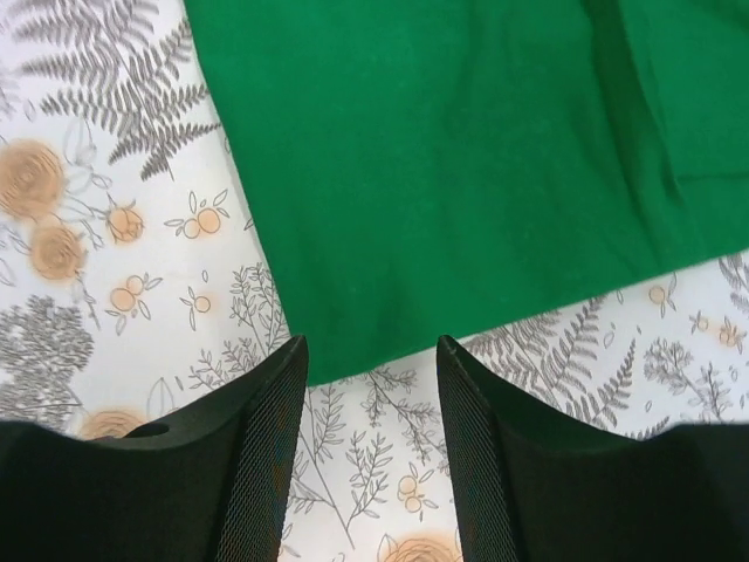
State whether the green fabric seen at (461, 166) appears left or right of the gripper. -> Right
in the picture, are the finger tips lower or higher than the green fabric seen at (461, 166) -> Lower
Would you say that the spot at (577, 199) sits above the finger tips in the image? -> Yes
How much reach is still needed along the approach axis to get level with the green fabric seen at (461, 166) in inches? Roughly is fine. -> About 4 inches
